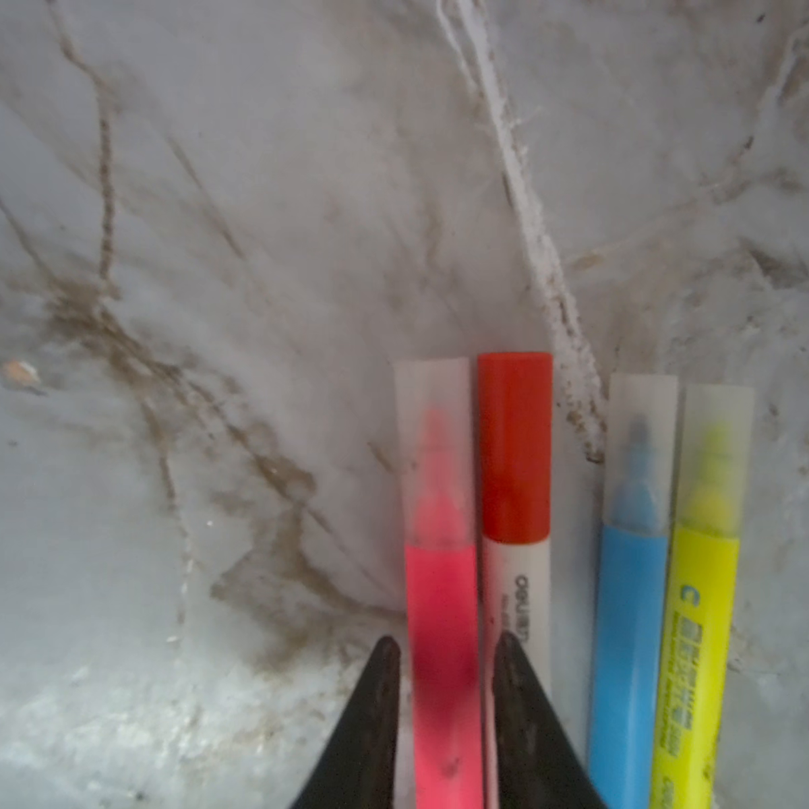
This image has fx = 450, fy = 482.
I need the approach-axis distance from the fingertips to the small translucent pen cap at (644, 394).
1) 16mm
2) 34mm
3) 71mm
2
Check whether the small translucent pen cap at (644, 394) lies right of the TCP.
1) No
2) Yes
2
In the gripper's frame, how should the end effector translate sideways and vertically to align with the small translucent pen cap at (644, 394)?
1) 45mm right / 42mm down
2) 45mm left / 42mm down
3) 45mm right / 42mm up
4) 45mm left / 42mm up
3
